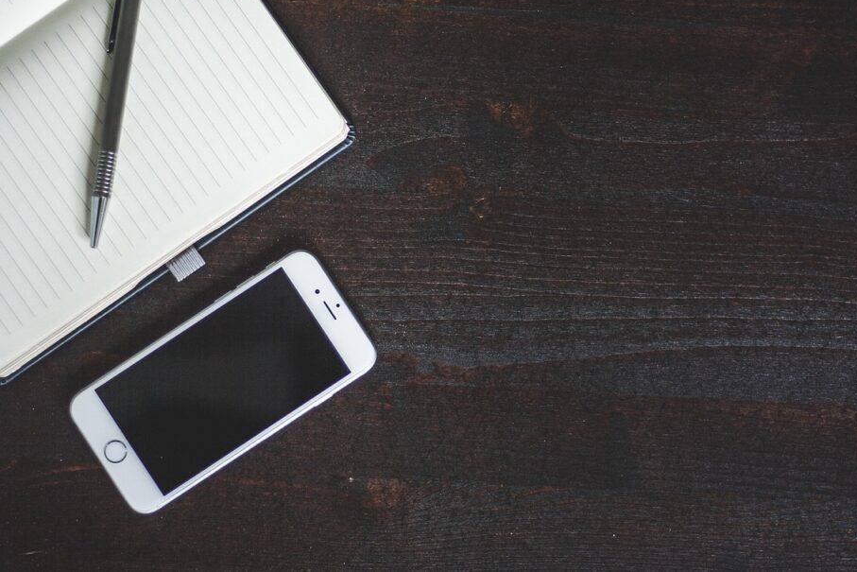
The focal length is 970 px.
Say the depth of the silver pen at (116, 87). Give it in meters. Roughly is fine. ~0.45 m
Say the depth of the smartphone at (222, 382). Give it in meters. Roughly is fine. ~0.47 m
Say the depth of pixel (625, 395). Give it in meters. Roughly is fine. ~0.48 m
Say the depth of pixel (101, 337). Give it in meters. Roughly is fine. ~0.48 m
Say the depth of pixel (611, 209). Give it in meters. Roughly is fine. ~0.47 m
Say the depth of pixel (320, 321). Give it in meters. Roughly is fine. ~0.47 m
